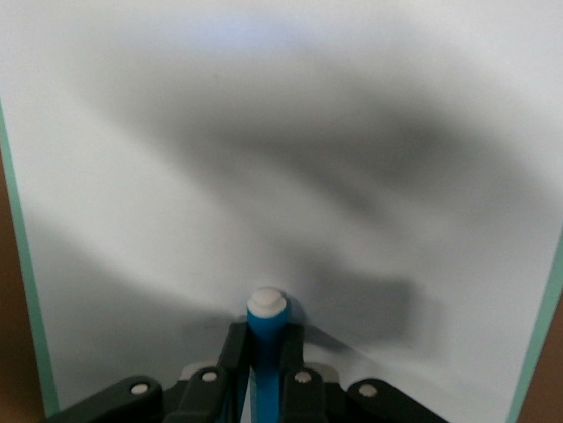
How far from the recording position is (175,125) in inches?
5.68

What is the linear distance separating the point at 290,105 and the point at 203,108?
0.103 ft

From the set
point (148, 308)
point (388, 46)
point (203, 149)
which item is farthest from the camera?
point (148, 308)

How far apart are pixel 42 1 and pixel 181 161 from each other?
0.072 metres

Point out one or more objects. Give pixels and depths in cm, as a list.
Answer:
- blue marker (266, 353): 15.4 cm

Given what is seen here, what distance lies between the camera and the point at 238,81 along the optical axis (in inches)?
5.34

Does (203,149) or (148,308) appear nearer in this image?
(203,149)

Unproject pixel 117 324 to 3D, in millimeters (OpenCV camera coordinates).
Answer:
(-74, 51, 179)

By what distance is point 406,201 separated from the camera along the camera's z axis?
0.139 m

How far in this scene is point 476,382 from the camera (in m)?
0.158

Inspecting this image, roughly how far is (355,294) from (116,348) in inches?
4.51

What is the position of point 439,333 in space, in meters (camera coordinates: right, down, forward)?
(0.063, 0.049, 0.154)

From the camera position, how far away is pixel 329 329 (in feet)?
0.530

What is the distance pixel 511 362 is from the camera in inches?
6.02

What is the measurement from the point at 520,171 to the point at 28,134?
184mm

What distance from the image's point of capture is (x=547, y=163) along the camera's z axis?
0.127 m

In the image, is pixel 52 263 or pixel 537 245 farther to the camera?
pixel 52 263

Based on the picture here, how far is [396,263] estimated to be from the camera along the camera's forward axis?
0.484 feet
